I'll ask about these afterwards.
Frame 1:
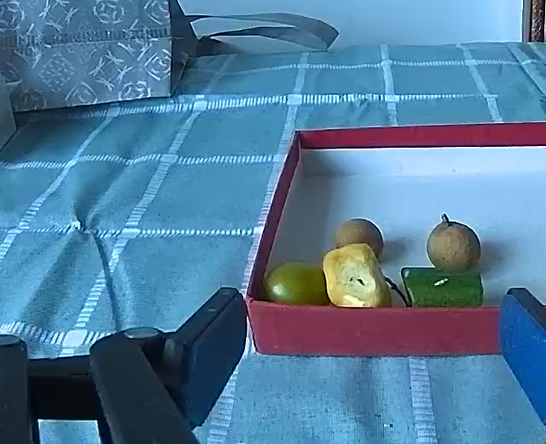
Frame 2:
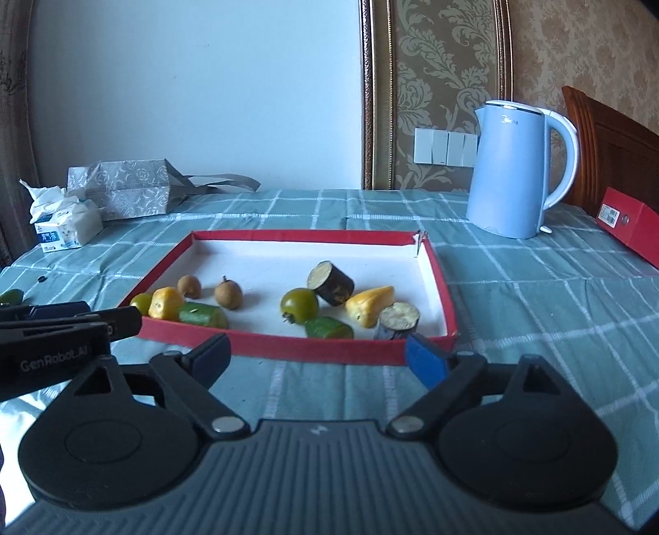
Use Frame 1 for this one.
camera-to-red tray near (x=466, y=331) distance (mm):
274
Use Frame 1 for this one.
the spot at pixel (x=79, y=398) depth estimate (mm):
95
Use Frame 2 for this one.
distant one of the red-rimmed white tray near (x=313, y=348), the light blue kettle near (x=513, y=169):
light blue kettle
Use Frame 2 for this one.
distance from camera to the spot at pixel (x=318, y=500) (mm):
38
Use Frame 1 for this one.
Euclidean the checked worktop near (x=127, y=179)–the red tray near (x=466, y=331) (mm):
293
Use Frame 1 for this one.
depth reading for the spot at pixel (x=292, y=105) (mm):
569
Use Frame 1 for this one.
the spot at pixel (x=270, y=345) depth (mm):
301
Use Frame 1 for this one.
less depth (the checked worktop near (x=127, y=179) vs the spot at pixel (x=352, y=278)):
spot at pixel (x=352, y=278)
